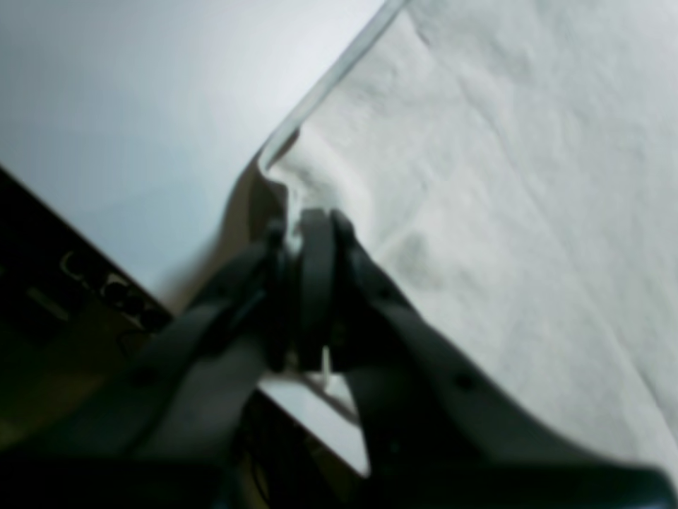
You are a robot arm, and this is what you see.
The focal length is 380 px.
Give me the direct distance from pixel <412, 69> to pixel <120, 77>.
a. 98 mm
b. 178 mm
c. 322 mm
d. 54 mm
a. 98 mm
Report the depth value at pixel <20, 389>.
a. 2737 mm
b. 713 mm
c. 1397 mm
b. 713 mm
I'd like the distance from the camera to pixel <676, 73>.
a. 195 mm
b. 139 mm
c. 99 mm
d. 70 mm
a. 195 mm
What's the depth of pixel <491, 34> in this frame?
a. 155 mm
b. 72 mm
a. 155 mm
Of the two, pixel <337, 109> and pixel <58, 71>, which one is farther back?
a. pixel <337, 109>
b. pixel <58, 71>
a. pixel <337, 109>
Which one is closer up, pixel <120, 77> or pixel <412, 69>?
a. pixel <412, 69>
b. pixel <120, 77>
b. pixel <120, 77>
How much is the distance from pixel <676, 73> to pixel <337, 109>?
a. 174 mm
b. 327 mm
a. 174 mm
